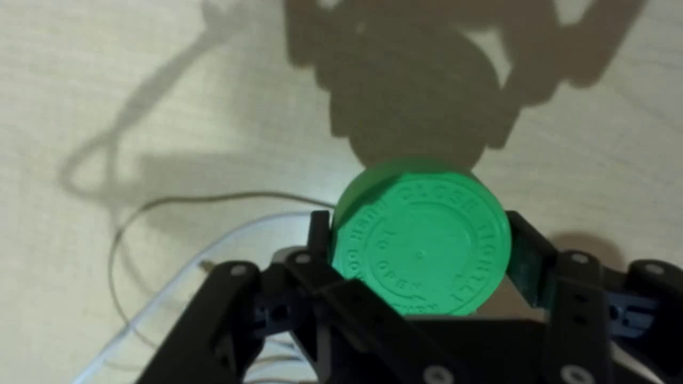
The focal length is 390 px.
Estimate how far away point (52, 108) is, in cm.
20.5
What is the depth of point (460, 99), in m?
0.189
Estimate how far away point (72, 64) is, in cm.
19.4
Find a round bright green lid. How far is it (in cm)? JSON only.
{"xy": [420, 225], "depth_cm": 14.9}
